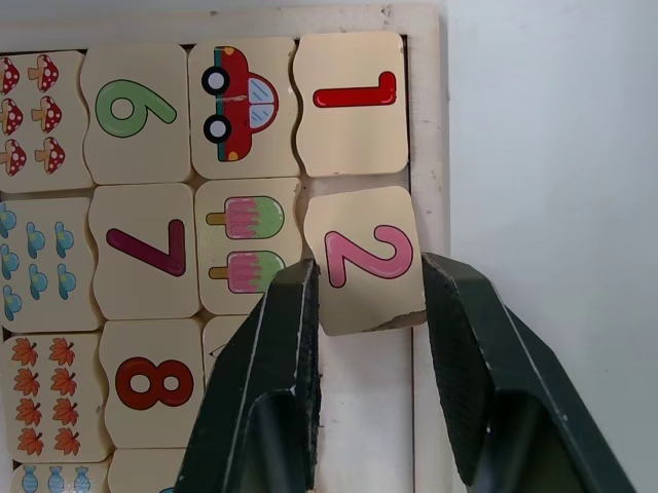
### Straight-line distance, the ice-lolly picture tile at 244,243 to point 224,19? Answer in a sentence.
A straight line from the ice-lolly picture tile at 244,243 to point 224,19 would be 2.3 inches long.

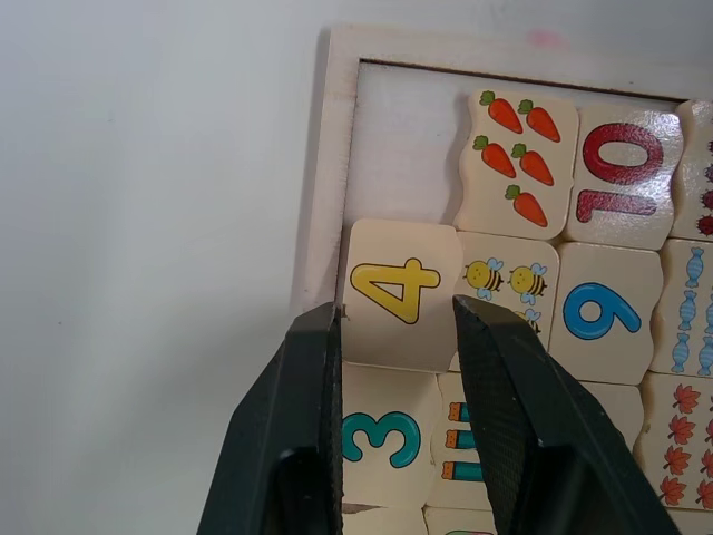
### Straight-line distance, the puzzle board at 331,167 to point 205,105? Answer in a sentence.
A straight line from the puzzle board at 331,167 to point 205,105 would be 1.4 inches long.

